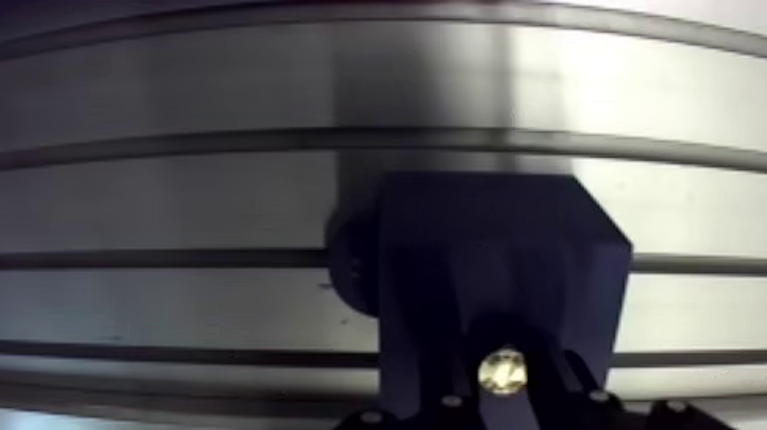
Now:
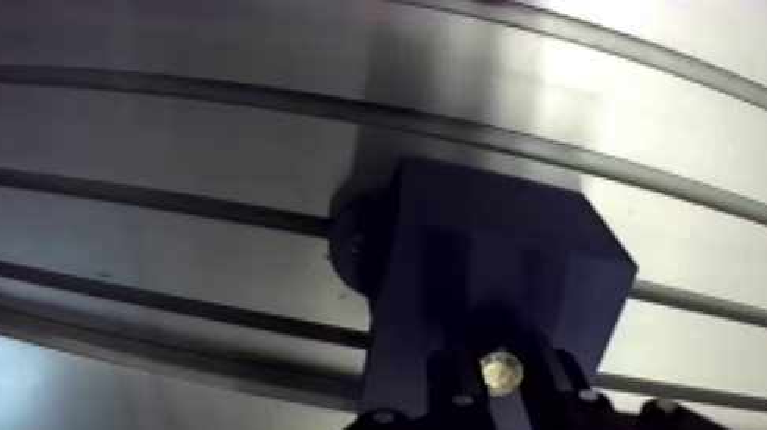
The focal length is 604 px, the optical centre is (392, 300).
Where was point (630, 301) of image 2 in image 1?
[633, 276]
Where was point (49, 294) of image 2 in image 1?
[67, 365]
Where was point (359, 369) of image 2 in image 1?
[375, 389]
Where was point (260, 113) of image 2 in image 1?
[230, 157]
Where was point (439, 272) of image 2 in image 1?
[422, 292]
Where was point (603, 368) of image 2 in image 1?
[619, 346]
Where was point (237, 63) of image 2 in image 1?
[197, 113]
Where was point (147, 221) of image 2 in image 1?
[145, 280]
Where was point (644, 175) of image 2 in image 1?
[627, 146]
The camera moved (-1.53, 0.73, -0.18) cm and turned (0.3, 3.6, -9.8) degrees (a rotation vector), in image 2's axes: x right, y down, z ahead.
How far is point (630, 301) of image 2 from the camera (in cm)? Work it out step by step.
Same point in image 1: (633, 276)
Lens distortion: too large to triangulate
Depth ≈ 25.5 cm
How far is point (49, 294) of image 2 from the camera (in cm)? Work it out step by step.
Same point in image 1: (67, 365)
Lens distortion: too large to triangulate
Depth ≈ 26.6 cm
